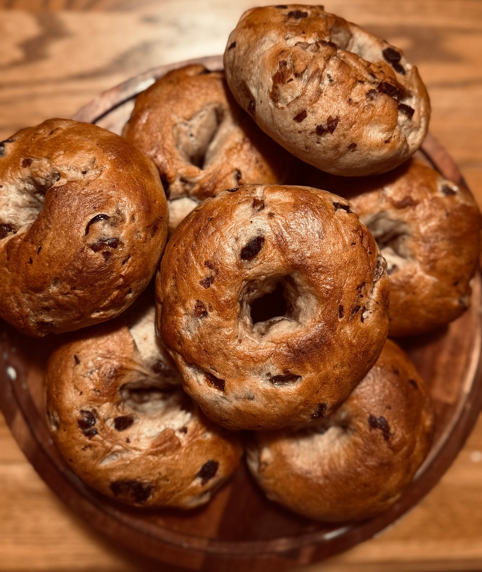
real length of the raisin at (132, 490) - 19 mm
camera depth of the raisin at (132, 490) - 354 mm
